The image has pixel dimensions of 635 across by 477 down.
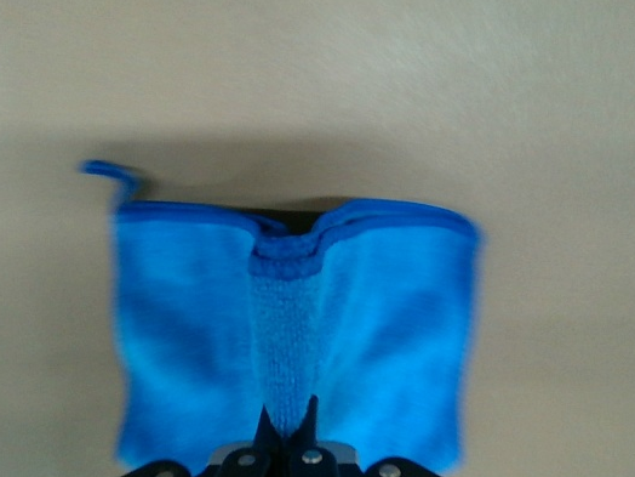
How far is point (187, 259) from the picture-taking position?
18.8 centimetres

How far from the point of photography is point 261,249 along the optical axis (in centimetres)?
16.3

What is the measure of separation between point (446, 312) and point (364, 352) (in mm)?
40

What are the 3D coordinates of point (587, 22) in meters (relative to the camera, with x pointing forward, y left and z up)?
(0.184, -0.106, 0.085)

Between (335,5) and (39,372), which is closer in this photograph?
(335,5)

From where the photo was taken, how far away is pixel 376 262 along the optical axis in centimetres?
18.7

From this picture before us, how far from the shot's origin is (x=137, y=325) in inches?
7.62

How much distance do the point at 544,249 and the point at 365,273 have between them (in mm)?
85

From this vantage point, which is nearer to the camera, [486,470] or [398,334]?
[398,334]

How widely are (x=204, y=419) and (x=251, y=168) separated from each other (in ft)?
0.351

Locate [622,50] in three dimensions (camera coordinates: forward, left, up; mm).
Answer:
(186, -122, 75)

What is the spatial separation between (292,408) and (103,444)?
5.86 inches

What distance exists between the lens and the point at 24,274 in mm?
216

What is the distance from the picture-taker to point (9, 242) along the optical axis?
0.212 metres

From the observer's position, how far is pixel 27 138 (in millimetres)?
200

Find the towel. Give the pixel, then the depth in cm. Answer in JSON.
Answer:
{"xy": [296, 333], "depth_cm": 14.7}

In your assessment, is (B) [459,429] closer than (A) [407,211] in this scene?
No

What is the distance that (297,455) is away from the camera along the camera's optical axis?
117mm
